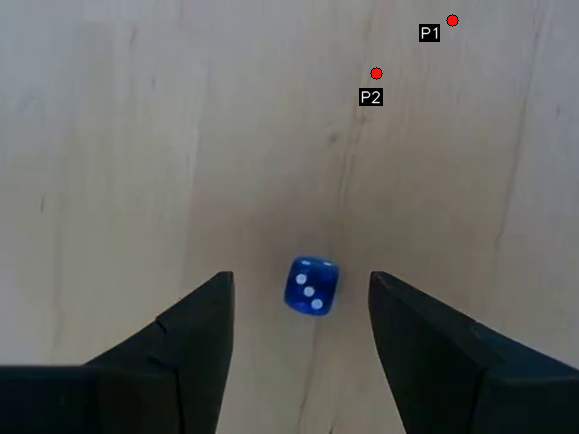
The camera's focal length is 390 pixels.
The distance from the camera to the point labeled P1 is 12 cm.
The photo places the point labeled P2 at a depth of 12 cm.
